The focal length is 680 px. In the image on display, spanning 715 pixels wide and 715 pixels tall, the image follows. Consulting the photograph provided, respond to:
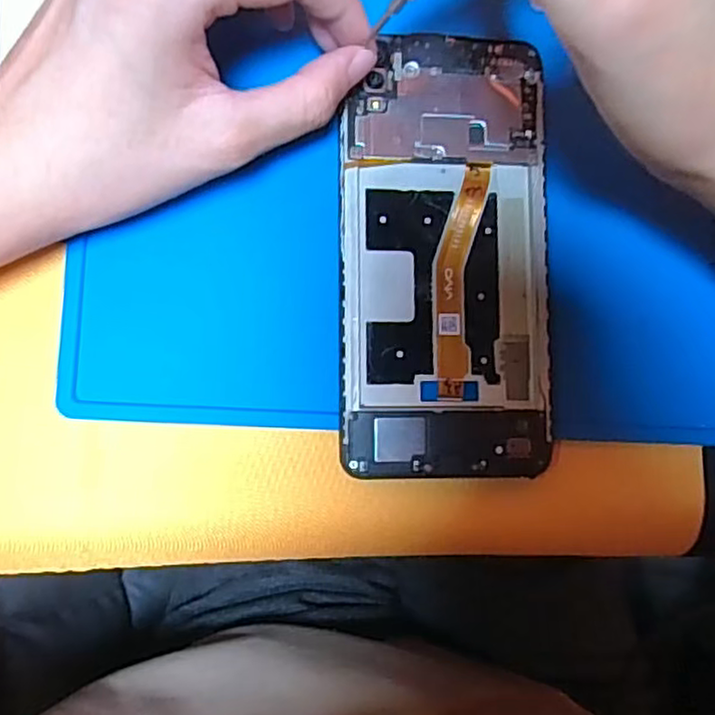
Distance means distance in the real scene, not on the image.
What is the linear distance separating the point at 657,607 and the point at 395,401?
1.397 ft

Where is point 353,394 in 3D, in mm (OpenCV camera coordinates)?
(-1, 12, 223)

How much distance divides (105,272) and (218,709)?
0.854 feet

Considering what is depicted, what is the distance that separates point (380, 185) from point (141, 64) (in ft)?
0.285

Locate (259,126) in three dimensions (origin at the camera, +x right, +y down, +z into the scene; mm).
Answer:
(-29, -68, 200)

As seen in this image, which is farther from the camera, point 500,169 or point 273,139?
point 500,169

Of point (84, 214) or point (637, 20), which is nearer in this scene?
point (637, 20)

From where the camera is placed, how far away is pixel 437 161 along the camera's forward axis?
0.233 m

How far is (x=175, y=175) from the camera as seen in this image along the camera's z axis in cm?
19.7

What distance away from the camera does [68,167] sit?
18.5 cm

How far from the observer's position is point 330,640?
1.319ft

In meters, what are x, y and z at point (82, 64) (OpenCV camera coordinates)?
(-0.071, -0.076, 0.177)

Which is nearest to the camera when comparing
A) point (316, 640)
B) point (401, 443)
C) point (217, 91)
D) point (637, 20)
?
point (637, 20)

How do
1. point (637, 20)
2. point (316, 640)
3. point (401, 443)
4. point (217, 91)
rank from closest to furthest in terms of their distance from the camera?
point (637, 20) < point (217, 91) < point (401, 443) < point (316, 640)

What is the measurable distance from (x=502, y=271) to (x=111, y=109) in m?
0.133

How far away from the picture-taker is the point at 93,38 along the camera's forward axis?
17.3 cm

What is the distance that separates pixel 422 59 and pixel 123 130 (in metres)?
0.106

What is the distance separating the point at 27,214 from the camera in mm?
188

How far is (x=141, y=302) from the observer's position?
0.228 meters

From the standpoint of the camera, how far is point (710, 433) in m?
0.244

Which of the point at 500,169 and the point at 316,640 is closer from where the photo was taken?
the point at 500,169

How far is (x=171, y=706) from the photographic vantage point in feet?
1.192

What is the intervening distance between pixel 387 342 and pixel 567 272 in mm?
68
